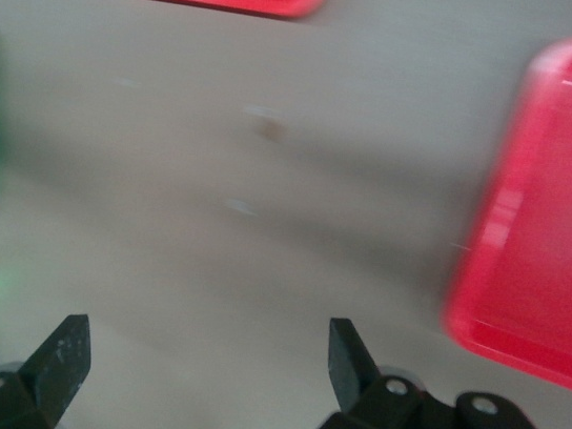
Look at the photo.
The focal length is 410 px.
Left/right offset of the plain red tray at (509, 312) with respect to the end effector?
A) right by 31 centimeters
B) left by 31 centimeters
A) right by 31 centimeters
Looking down the gripper's axis, how far ahead of the tips is the plain red tray at (509, 312)?
A) 27 centimeters
B) 58 centimeters
C) 126 centimeters
A) 27 centimeters
